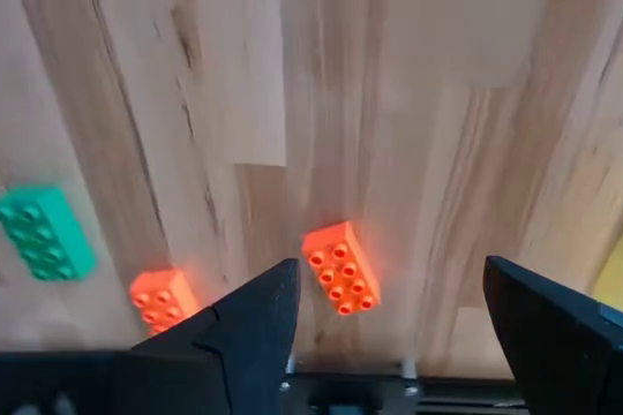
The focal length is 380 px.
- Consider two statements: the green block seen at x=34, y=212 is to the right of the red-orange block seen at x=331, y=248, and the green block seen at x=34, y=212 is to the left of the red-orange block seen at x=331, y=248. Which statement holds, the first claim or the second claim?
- the second claim
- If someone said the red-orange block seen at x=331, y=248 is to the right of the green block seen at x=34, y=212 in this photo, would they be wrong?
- no
